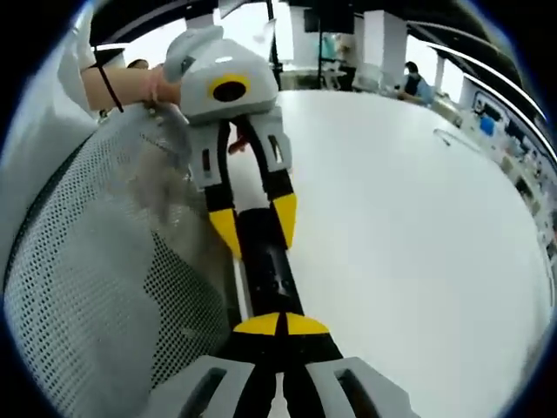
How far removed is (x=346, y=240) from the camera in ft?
0.591

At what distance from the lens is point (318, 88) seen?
5.484 ft

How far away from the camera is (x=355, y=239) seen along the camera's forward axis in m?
0.180

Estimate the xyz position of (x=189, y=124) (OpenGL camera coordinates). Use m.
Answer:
(-0.081, 0.088, -0.135)

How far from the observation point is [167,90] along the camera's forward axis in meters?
0.129

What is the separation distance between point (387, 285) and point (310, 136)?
0.286 m

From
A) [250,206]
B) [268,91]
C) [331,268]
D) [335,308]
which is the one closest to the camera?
[268,91]

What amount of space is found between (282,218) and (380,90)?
9.983ft

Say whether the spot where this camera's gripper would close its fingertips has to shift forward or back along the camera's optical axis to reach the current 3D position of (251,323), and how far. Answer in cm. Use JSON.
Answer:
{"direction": "back", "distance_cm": 4.0}

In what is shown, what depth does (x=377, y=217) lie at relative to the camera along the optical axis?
0.644ft

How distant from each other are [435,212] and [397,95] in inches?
95.11

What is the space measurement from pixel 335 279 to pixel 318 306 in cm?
3.0

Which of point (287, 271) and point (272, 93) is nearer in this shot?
point (272, 93)

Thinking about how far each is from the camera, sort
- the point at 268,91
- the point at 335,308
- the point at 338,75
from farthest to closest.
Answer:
the point at 338,75
the point at 335,308
the point at 268,91

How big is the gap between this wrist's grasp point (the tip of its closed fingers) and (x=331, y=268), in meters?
0.053

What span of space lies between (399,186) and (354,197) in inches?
3.47

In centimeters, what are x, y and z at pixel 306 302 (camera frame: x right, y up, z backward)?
(2.3, -6.9, -14.6)

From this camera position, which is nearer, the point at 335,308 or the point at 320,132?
the point at 335,308

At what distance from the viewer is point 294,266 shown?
167 mm

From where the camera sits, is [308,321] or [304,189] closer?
[308,321]

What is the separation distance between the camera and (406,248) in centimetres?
16.8

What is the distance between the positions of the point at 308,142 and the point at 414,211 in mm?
210

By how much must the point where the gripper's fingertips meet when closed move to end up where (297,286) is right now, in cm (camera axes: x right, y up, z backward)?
(0.4, -0.2, -2.7)

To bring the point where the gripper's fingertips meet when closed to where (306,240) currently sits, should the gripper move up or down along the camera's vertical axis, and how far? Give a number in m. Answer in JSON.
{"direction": "up", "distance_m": 0.037}

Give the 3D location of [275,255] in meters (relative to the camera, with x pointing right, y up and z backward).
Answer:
(-0.004, -0.029, -0.159)

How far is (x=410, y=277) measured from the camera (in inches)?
5.84

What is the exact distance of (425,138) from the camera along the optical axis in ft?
1.163
